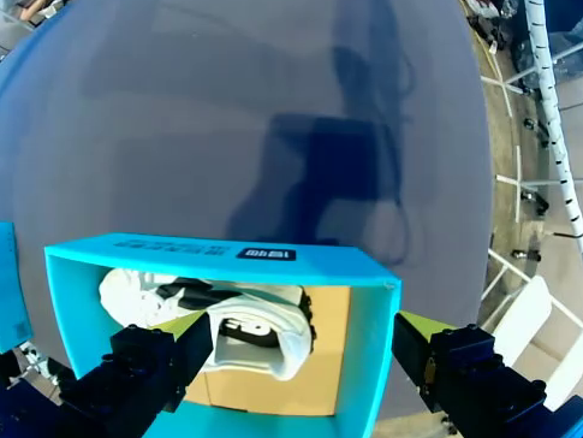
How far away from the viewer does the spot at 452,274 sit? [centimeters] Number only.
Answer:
32.5
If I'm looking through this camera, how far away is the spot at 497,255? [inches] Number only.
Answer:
40.5
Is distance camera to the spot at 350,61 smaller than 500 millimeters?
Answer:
Yes
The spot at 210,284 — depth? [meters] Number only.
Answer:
0.270
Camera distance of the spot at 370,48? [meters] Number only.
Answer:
0.306
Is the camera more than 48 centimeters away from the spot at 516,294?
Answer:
Yes
